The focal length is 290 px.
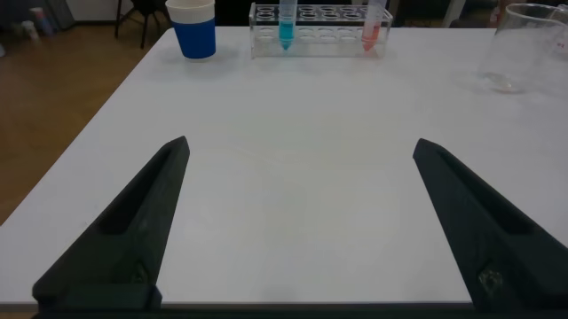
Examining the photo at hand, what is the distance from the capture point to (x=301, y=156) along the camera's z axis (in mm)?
322

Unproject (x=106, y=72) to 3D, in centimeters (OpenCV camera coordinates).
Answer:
(-121.1, -60.5, 199.3)

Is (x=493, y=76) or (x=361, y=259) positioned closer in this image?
(x=361, y=259)

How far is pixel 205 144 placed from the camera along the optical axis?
1.107ft

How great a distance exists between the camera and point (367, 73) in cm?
47.1

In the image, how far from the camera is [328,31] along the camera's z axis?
1.925 feet

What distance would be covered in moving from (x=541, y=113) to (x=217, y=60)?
1.624 ft

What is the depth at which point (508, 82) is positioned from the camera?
0.41 meters

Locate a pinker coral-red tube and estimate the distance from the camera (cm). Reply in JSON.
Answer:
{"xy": [371, 26], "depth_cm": 48.1}

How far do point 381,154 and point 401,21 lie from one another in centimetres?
302.5

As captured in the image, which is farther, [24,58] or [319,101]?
[24,58]

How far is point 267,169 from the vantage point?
308 millimetres

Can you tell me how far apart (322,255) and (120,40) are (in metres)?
2.80

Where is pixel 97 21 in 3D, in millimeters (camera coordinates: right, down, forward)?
(-1735, -1308, 2711)

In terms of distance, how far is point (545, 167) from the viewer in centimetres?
31.4

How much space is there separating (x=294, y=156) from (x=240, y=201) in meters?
0.08

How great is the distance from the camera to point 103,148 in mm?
332

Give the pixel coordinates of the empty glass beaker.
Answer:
(525, 49)

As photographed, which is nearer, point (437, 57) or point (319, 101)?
point (319, 101)
